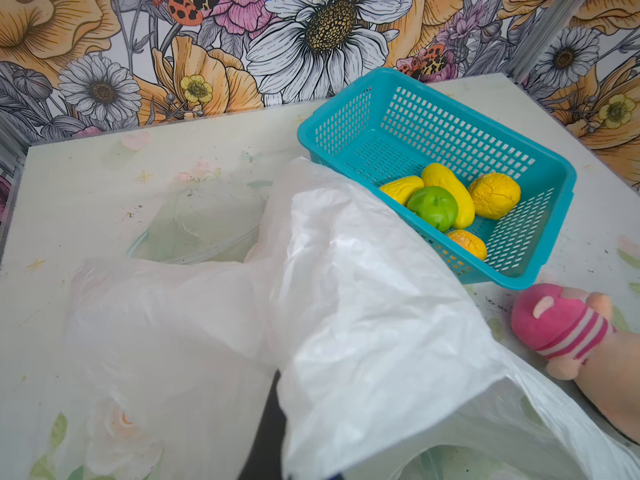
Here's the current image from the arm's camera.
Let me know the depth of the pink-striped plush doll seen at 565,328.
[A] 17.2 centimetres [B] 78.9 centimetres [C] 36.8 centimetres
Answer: [C] 36.8 centimetres
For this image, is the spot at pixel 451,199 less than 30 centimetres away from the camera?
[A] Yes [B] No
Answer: [B] No
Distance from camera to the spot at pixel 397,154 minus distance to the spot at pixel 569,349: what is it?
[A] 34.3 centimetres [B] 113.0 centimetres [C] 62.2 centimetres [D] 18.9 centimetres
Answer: [D] 18.9 centimetres
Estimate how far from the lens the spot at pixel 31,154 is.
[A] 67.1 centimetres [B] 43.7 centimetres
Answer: [B] 43.7 centimetres
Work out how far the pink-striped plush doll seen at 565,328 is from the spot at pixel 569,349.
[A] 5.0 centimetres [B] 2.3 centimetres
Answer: [B] 2.3 centimetres
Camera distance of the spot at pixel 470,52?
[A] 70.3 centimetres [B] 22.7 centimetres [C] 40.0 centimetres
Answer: [A] 70.3 centimetres
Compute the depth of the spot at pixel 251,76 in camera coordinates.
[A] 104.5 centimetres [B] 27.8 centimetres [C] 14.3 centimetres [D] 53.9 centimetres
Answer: [D] 53.9 centimetres
